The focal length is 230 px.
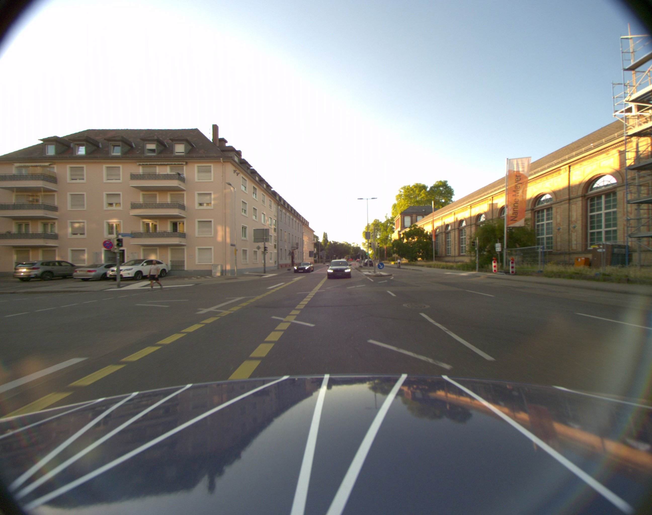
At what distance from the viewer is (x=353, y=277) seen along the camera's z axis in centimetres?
2037

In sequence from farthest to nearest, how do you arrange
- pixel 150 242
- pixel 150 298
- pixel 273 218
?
pixel 273 218 → pixel 150 242 → pixel 150 298

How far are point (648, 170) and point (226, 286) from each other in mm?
26463

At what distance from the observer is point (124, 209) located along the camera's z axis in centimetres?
2202

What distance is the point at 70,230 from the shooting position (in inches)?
868

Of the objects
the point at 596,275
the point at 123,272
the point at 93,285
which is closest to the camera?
the point at 596,275

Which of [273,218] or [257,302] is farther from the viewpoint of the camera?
[273,218]

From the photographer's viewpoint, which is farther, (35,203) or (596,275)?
(35,203)

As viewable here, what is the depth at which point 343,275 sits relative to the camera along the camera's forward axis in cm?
1868

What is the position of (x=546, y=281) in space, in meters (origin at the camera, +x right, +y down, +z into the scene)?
(14.81, 1.41, 15.43)

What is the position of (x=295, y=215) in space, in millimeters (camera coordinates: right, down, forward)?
(-6937, -9659, 49668)

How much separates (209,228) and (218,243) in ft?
5.48

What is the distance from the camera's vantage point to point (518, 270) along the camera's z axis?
18844mm

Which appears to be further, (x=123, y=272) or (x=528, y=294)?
(x=123, y=272)

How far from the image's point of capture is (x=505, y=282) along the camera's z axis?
53.7ft

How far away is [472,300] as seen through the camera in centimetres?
912

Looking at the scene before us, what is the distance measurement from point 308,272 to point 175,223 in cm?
1468

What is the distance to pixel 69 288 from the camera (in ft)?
48.5

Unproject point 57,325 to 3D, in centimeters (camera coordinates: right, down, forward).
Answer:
(-744, 179, 632)

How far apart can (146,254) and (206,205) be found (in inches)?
292

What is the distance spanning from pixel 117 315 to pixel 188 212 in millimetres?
17332

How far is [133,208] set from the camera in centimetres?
2090

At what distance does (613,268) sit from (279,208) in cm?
3702
